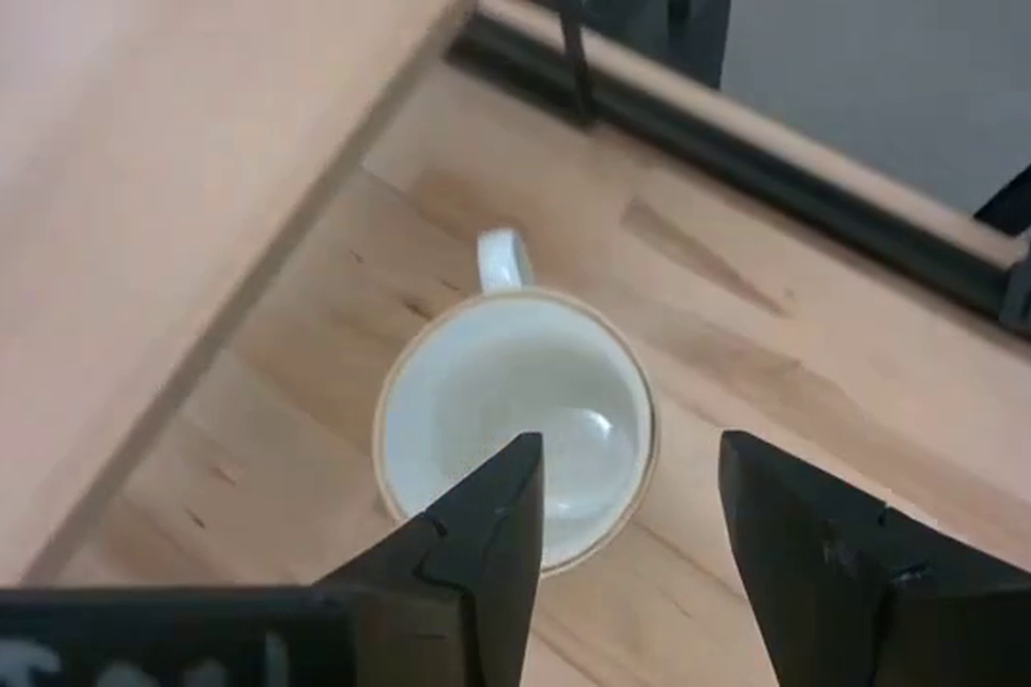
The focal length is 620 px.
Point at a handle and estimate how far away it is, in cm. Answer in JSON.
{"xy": [504, 270], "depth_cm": 23.3}
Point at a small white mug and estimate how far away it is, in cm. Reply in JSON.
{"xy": [518, 365], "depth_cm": 22.8}
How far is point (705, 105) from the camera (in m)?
0.33
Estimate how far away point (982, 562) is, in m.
0.06
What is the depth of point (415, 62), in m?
0.21
